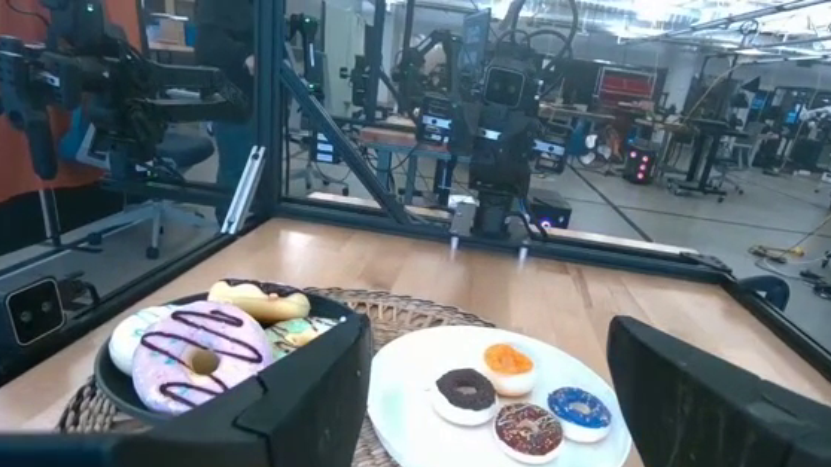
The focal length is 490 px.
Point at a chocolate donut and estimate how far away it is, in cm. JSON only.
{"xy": [526, 424], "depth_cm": 33.9}
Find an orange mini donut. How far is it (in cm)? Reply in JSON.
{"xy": [507, 363], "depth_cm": 39.6}
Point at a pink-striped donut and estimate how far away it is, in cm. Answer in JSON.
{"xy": [203, 350], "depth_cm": 31.4}
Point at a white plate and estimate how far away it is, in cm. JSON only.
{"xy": [450, 455], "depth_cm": 31.5}
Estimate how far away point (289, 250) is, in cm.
65.4
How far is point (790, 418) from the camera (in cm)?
6.4
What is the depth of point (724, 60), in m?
4.006
